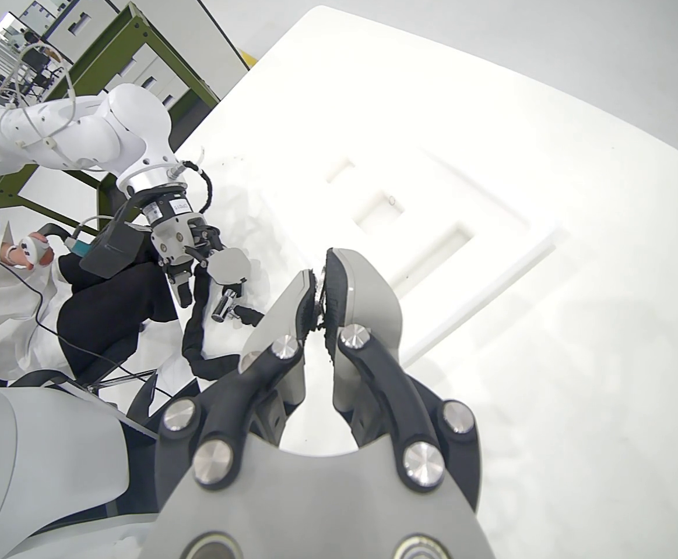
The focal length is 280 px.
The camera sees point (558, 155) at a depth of 11in.
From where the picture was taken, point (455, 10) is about 49in away.
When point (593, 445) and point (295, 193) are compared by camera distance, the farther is point (295, 193).
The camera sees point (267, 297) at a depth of 16in.
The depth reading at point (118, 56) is 24in.
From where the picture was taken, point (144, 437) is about 26in away.
